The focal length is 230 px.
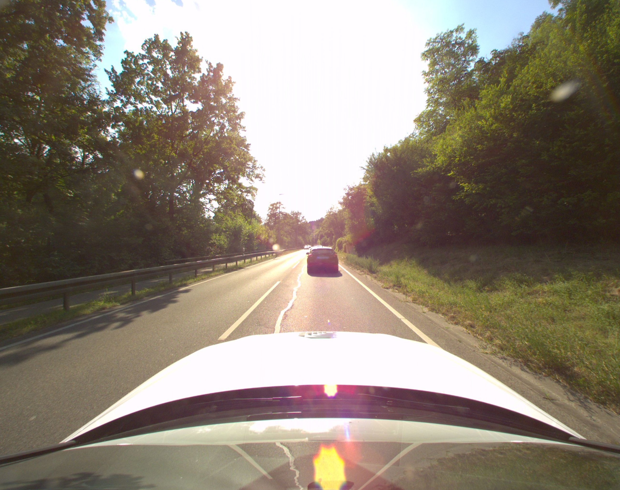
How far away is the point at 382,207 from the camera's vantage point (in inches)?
622

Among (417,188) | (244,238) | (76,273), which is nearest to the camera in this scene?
(76,273)

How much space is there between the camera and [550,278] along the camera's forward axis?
4953mm

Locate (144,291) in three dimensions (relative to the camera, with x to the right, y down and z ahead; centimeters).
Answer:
(-568, 157, 811)

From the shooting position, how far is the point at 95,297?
774cm

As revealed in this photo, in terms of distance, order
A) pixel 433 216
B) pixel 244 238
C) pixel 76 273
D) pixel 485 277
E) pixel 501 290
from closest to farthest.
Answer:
pixel 501 290 → pixel 485 277 → pixel 76 273 → pixel 433 216 → pixel 244 238

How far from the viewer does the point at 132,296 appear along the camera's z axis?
24.6ft

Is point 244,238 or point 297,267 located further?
point 244,238

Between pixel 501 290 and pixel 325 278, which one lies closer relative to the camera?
pixel 501 290

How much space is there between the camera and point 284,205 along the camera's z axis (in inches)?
2642

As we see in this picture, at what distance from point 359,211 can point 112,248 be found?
1874 cm

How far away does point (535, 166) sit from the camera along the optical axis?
20.7ft

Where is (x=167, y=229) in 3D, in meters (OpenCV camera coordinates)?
(-8.58, -0.90, 14.24)

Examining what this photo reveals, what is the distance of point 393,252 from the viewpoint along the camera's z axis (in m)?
16.4

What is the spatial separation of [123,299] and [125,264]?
5.28 m

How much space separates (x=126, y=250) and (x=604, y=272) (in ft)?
53.7

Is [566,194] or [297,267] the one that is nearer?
[566,194]

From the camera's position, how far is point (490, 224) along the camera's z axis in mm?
9114

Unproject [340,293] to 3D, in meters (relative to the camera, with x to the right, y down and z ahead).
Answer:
(0.94, 1.48, 7.22)

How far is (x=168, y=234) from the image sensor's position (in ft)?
51.0

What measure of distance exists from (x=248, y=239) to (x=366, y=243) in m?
14.6

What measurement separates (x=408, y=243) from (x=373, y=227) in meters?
6.98

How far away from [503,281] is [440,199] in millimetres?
4973
